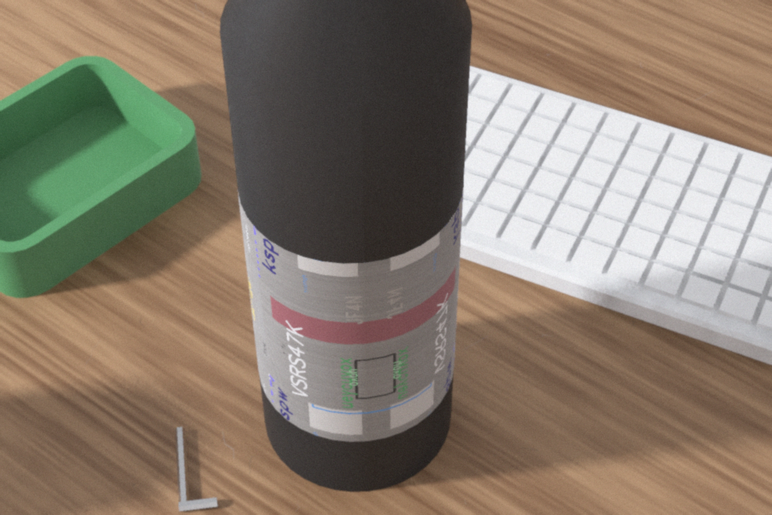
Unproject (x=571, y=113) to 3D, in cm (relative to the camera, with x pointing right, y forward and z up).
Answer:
(10.3, 78.1, 8.0)

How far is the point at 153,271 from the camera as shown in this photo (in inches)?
28.44

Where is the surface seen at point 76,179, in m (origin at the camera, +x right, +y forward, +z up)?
(-0.168, 0.763, 0.042)

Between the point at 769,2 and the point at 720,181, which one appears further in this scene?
the point at 769,2

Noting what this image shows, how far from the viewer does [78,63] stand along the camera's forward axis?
0.78 metres

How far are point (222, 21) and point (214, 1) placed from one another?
0.40 meters

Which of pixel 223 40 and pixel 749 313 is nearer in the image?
pixel 223 40

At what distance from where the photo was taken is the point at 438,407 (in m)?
0.62

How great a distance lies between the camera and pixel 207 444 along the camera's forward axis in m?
0.65

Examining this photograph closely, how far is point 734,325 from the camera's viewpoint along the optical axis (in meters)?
0.68

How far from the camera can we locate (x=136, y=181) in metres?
0.72

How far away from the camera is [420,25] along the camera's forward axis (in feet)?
1.51

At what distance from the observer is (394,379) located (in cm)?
57.7

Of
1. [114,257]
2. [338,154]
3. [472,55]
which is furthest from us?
[472,55]

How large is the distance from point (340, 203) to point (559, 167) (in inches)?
10.91

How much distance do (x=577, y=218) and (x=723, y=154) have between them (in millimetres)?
95

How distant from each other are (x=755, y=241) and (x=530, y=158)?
12.6 cm

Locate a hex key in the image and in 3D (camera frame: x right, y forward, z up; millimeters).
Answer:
(184, 477), at (-91, 634, -99)
